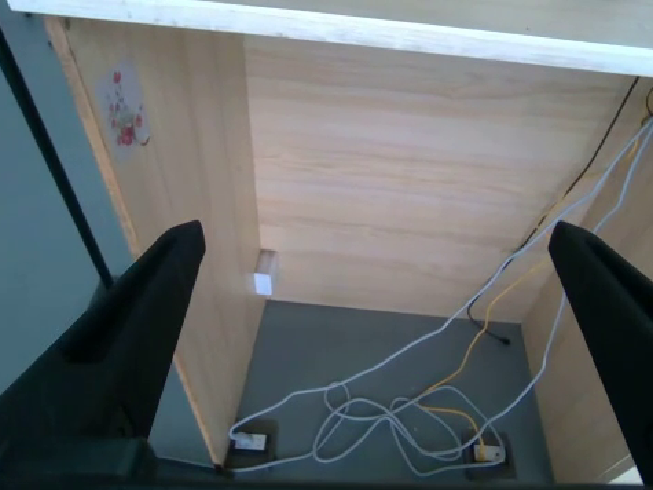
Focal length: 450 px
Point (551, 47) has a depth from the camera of 11 inches.
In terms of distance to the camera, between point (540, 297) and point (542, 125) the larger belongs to point (540, 297).
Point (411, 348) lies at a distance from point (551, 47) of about 41 inches.
